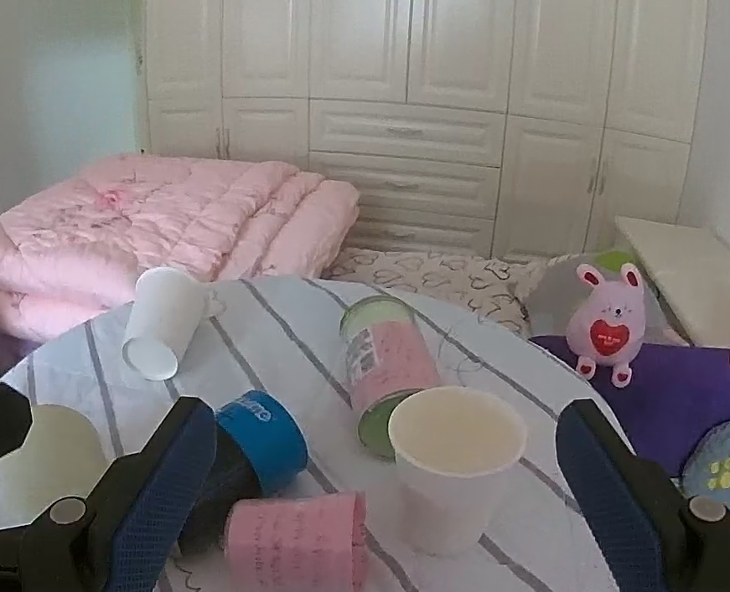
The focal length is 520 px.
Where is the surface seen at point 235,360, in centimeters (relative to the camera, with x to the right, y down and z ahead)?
(-11.7, 5.8, 45.3)

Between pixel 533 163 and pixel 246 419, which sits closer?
pixel 246 419

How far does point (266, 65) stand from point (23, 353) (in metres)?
1.46

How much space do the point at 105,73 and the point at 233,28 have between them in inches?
53.89

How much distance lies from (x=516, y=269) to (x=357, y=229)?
2.583 ft

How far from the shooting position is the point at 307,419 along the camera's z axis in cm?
39.0

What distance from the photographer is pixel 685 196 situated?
176.1 cm

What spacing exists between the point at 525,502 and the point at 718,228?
165.7 centimetres

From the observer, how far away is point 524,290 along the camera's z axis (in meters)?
1.45

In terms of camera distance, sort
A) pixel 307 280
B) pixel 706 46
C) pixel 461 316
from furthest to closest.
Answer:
pixel 706 46 → pixel 307 280 → pixel 461 316

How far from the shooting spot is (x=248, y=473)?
0.931ft

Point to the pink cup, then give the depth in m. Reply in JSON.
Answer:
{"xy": [302, 548], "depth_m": 0.231}

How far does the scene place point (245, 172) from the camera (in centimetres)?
155.9

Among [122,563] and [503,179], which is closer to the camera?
[122,563]

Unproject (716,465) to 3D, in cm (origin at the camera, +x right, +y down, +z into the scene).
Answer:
(50.8, 25.5, 59.9)

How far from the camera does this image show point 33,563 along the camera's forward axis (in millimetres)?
59

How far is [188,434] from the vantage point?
100 mm

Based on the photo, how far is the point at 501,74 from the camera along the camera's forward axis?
1.78 metres
